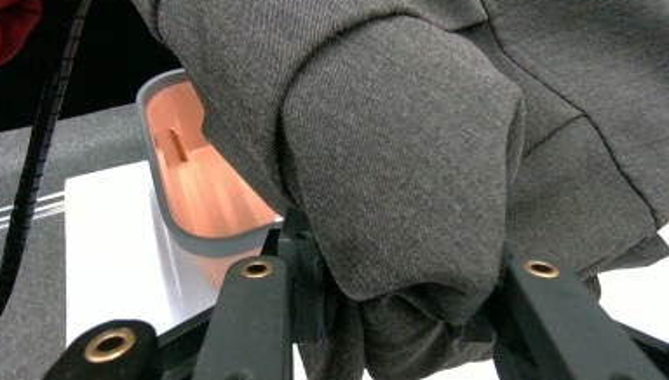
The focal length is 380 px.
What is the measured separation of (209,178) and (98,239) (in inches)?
4.08

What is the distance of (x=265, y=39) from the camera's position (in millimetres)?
74

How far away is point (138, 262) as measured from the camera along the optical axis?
0.308 metres

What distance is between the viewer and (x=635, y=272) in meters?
0.312

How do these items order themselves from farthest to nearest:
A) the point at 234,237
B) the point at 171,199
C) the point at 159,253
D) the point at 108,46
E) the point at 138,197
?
the point at 108,46 > the point at 138,197 > the point at 159,253 > the point at 171,199 > the point at 234,237

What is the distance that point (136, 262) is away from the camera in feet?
1.010

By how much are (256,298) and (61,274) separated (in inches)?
46.65

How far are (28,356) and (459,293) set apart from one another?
1.125 metres

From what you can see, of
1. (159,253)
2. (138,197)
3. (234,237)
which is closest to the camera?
(234,237)

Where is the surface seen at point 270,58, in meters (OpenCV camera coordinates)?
(-0.012, -0.026, 0.074)

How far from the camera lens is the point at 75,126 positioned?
1331 mm

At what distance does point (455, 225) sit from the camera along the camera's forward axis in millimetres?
66

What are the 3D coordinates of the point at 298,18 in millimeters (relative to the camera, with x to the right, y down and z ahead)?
(-7, -33, 73)

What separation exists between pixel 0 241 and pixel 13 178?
0.235m

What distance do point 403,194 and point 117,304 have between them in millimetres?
290

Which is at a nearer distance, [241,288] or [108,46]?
[241,288]

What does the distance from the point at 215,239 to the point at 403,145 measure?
0.569 ft

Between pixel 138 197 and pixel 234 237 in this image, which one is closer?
pixel 234 237

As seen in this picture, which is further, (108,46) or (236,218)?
(108,46)

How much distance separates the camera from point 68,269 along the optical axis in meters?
0.301

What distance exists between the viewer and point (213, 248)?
21.9 cm

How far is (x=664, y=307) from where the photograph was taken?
0.291 m

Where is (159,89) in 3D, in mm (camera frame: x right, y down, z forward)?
(-147, -85, 319)
